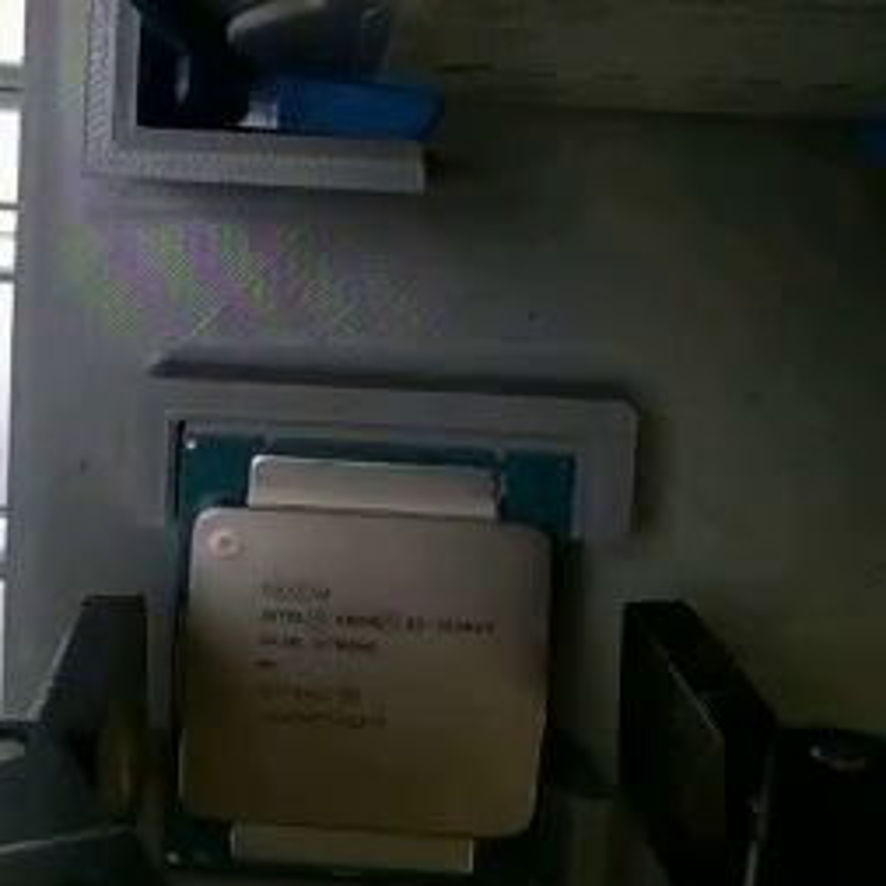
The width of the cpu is 42 millimetres.
